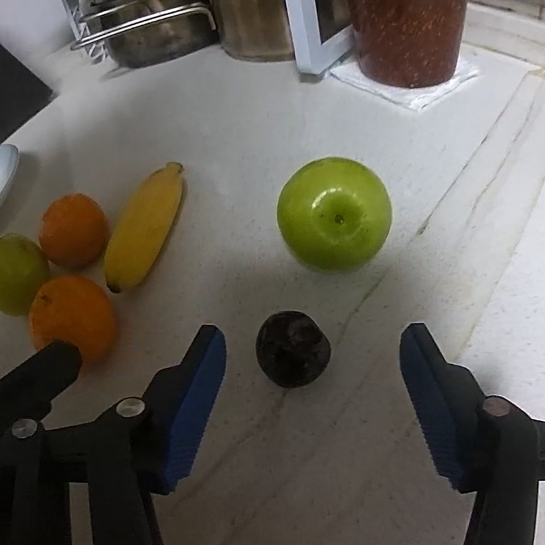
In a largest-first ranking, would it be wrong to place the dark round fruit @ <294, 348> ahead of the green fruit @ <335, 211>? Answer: yes
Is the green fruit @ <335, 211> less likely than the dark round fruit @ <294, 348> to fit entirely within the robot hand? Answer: yes
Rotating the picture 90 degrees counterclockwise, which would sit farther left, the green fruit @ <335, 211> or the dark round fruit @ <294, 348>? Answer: the green fruit
